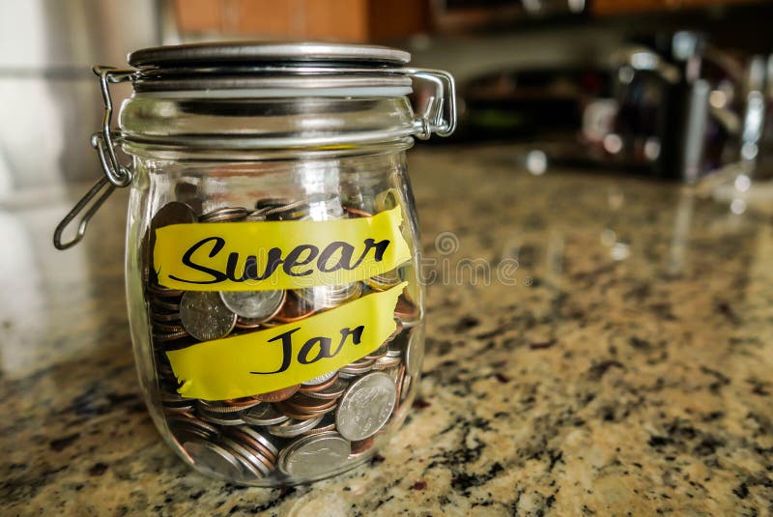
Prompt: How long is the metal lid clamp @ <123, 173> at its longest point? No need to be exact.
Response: 14cm

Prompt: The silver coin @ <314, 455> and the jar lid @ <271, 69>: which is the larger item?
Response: The jar lid

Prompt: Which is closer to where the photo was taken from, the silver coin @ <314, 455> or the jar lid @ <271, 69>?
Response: The jar lid

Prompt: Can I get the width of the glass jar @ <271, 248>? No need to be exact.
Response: 11cm

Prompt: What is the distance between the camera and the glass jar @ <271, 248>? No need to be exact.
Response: 20cm

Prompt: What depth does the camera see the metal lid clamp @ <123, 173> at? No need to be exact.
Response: 23cm

